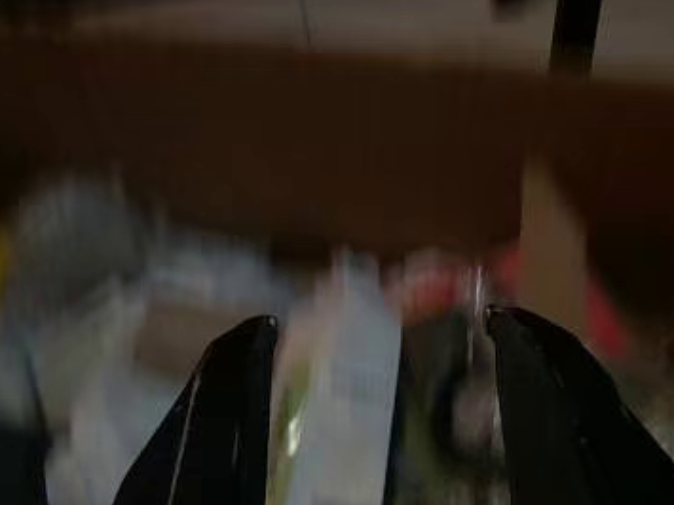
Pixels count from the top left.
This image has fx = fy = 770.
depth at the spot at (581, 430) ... 81mm
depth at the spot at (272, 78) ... 298mm
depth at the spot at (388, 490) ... 281mm
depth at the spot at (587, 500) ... 74mm
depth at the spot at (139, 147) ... 345mm
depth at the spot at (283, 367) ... 298mm
